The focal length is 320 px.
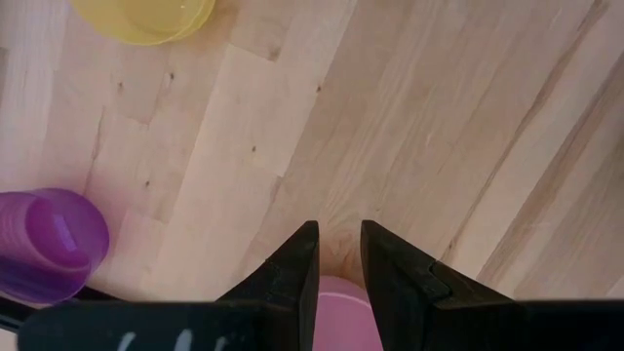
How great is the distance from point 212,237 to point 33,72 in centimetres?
23.0

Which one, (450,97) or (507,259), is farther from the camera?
(507,259)

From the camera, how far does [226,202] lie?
1.066 feet

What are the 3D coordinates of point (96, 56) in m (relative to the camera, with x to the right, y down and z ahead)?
(-0.203, -0.114, 0.291)

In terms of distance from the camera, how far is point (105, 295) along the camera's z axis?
35.5 centimetres

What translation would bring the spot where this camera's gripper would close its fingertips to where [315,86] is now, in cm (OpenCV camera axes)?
(-1.0, -10.5, 18.3)

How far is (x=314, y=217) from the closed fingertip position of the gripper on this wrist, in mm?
219

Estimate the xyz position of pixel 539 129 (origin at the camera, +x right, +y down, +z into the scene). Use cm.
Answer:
(21.4, -4.8, 29.8)

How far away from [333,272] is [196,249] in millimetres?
151

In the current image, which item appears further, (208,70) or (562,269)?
(562,269)

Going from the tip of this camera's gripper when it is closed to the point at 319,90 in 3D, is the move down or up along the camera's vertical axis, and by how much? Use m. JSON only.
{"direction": "up", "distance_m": 0.102}

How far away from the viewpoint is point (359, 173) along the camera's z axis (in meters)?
0.31

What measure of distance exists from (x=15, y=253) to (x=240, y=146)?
262 mm

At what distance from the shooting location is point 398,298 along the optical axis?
73 mm

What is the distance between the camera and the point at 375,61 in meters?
0.29

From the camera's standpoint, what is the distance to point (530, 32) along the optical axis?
0.907 feet

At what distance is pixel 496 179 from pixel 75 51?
42.1cm

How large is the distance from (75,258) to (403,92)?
1.244 feet

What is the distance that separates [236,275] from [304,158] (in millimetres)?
152

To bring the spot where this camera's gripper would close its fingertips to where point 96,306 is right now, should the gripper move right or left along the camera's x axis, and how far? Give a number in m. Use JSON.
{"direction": "left", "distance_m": 0.034}

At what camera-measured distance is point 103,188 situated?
1.064 feet

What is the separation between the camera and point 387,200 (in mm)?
320

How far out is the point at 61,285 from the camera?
325 millimetres

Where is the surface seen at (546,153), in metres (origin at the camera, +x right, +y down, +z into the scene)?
(0.225, -0.025, 0.304)

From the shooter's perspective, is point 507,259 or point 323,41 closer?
point 323,41
